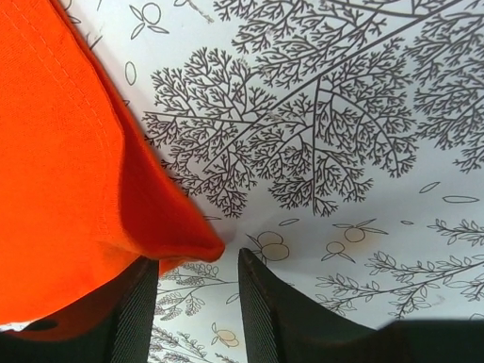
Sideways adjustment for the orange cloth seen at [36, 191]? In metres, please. 0.071 m left to line up with the orange cloth seen at [36, 191].
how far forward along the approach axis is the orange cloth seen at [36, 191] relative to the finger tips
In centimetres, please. About 2.9 cm along the axis.
